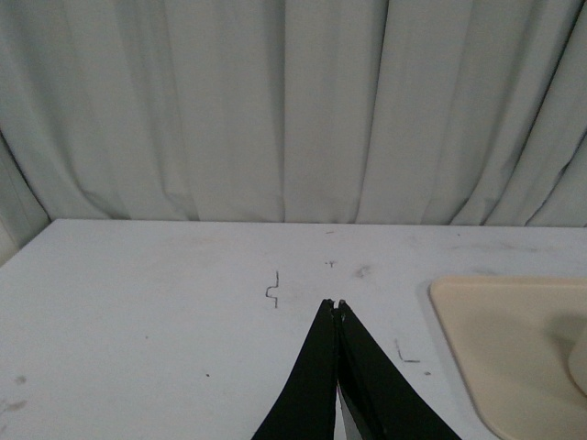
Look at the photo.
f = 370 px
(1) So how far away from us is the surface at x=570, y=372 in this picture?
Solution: ~14.5 inches
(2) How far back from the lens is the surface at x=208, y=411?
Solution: ~13.3 inches
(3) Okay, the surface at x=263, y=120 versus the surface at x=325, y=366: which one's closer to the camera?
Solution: The surface at x=325, y=366
